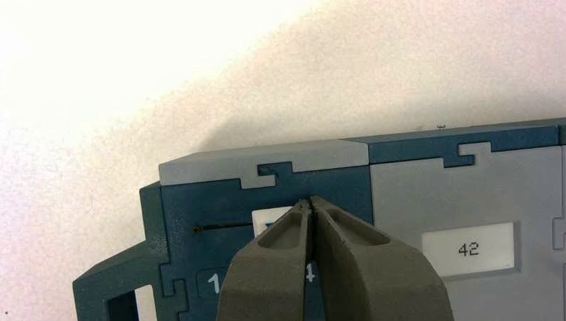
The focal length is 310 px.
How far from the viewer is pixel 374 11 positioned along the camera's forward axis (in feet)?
0.74

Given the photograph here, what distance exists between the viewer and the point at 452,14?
9.04 inches

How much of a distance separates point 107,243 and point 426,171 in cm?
22.6

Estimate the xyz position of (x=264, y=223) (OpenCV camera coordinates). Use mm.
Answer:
(-9, 30, 147)

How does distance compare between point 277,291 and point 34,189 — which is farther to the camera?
point 34,189

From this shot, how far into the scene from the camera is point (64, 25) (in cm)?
21.9

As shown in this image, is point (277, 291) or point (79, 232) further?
point (79, 232)

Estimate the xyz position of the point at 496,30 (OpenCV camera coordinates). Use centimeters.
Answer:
(16.4, -10.0, 23.2)

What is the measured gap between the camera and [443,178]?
150 mm

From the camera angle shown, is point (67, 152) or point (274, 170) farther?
point (67, 152)

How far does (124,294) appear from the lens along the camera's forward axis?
15.9cm

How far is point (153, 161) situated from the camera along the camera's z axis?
9.07 inches

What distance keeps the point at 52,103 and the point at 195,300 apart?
0.589ft

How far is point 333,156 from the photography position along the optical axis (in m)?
0.15

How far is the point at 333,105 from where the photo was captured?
232 mm

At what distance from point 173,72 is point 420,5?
18.9 cm

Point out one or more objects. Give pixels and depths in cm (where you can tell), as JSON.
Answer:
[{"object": "white label", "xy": [468, 248], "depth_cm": 15.5}, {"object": "top slider", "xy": [269, 218]}]

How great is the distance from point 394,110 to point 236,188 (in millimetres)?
147
